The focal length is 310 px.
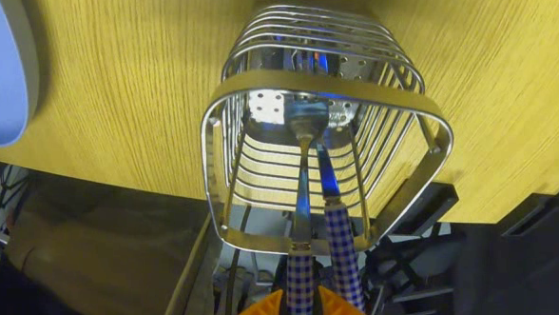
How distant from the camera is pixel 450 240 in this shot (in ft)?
2.77

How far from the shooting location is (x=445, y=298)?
754 millimetres

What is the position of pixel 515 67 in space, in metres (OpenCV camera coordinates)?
(0.160, -0.075, 0.161)

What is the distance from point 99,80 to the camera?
0.659 ft

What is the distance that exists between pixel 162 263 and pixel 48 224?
176mm

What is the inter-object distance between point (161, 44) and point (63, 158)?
193 millimetres

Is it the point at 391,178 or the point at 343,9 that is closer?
the point at 343,9

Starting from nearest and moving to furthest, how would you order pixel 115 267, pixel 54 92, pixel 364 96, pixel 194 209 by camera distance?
pixel 364 96 → pixel 54 92 → pixel 115 267 → pixel 194 209

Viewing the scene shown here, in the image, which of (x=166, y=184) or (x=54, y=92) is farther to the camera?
(x=166, y=184)

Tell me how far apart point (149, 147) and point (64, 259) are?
212 millimetres

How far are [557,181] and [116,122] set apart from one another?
0.44m

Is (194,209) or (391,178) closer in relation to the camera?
(391,178)

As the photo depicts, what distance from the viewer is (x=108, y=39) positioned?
0.577 feet

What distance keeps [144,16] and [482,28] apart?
0.21 m

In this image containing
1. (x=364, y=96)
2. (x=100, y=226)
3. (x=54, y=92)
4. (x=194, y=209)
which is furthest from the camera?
(x=194, y=209)

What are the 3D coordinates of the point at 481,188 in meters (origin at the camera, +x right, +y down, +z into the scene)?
(0.199, 0.034, 0.261)

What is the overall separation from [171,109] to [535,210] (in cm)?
38.8

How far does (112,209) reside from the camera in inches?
15.43

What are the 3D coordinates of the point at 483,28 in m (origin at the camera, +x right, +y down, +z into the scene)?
(0.123, -0.094, 0.146)

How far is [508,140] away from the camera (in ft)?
0.69

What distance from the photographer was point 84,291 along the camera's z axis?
264 millimetres

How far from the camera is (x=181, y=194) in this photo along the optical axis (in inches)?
11.73

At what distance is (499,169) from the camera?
238mm
